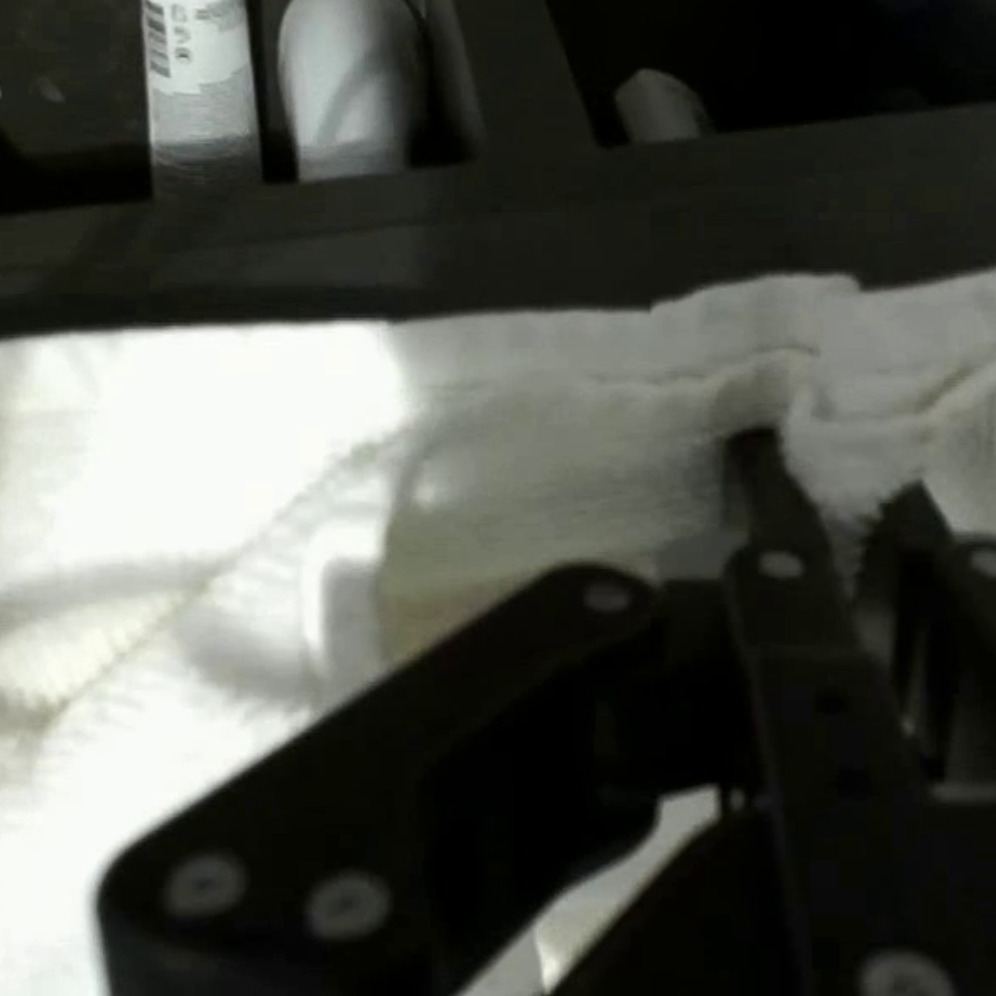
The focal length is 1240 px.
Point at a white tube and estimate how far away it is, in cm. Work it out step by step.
Position in the image: (201, 86)
Endpoints: (146, 64), (250, 57)
Apparent size = √((250 - 146)² + (64 - 57)²) = 104 px
Physical size ≈ 3.3 cm
Depth = focal length × physical size / apparent size = 1240 × 3.3 / 104 = 39.3 cm
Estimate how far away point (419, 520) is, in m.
0.158
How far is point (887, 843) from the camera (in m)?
0.080
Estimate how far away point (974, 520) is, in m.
0.170
